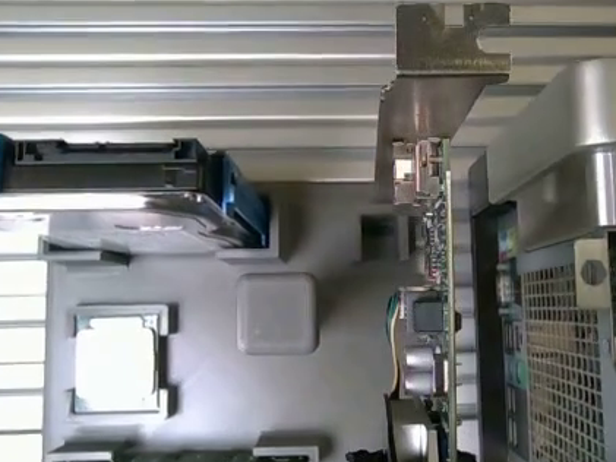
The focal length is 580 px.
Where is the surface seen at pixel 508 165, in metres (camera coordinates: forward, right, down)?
(0.261, 0.093, -0.030)

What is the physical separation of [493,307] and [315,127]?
15.5cm

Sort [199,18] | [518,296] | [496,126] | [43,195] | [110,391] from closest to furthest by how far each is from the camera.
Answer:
[43,195]
[518,296]
[110,391]
[496,126]
[199,18]

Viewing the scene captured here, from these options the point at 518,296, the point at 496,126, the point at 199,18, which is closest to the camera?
the point at 518,296

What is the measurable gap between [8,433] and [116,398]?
0.077 meters

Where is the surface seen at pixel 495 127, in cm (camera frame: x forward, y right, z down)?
(35.5, 11.8, -6.5)

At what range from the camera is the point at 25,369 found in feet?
1.159

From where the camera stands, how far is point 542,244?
0.255m

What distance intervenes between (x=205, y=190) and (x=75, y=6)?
24.5cm

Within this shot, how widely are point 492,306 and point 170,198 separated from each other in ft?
0.659

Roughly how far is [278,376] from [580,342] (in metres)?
0.181

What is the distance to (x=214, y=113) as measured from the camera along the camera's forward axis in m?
0.370

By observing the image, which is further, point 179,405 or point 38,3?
point 38,3

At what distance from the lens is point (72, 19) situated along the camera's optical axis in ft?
1.259

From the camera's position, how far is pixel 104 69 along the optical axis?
377 millimetres

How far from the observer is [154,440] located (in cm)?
33.8

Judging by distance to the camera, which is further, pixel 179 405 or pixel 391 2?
pixel 391 2

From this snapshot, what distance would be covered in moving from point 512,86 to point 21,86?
30.9 centimetres

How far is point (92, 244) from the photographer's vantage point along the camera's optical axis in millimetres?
299

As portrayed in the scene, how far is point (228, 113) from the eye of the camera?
0.369 meters

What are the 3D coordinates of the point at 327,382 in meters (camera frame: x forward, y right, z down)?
(0.338, 0.012, 0.090)

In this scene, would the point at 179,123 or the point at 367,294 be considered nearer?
the point at 367,294

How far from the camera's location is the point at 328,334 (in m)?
0.342
